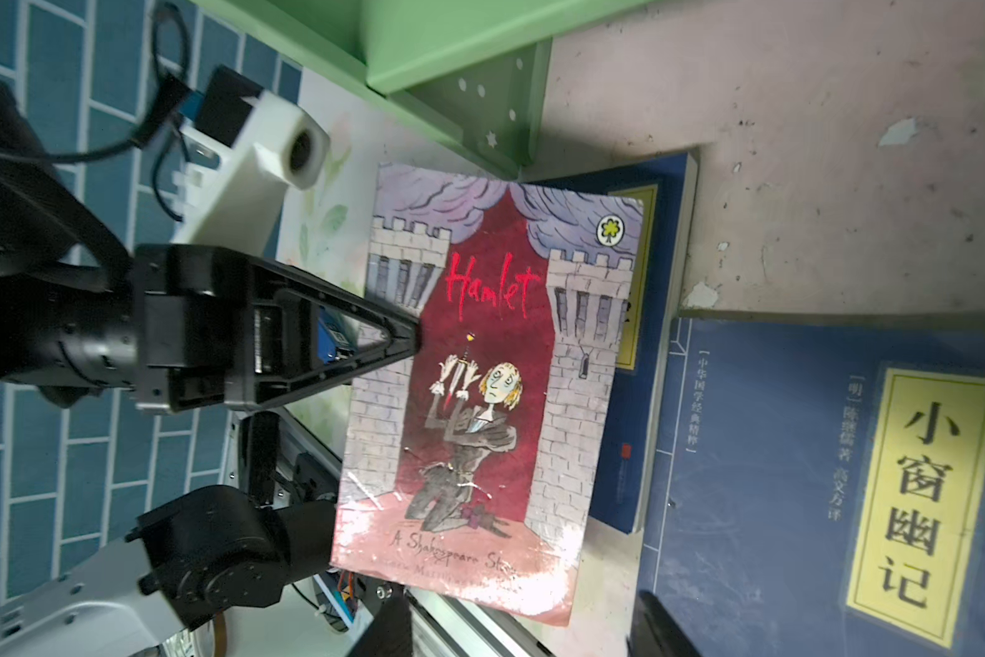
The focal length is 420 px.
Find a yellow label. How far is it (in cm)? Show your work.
Pixel: (938, 412)
Edges: (898, 627), (945, 374)
Size in the image = √((945 − 898)² + (627 − 374)²) = 257 px
Real size ≈ 9.2 cm
Distance from the camera = focal length × real size / size in the image = 420 × 9.2 / 257 = 15.0 cm
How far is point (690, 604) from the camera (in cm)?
21.4
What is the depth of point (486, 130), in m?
0.26
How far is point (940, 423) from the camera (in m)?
0.15
